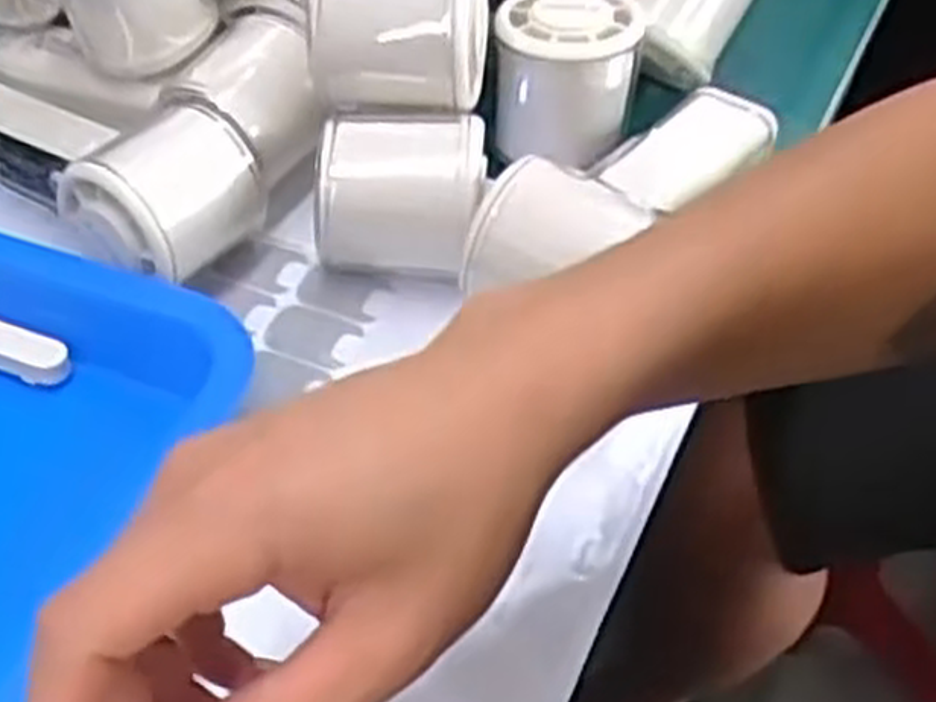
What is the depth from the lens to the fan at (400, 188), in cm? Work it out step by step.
Edge pixels: (315, 191), (484, 191)
Real span across the line of sight ≈ 6.3 cm
Apparent span = 484 − 315 = 169 px
Focal length ≈ 1200 px
Distance = focal length × real span ÷ apparent span = 1200 × 6.3 ÷ 169 = 44.7 cm
